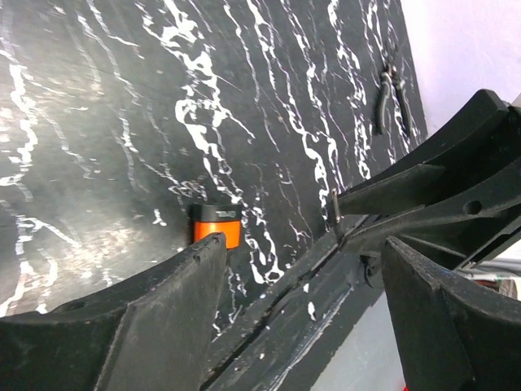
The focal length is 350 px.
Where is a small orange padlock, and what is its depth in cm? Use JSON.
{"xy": [216, 217], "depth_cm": 31.4}
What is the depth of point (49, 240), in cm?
23.8
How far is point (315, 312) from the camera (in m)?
0.458
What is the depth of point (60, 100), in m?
0.244
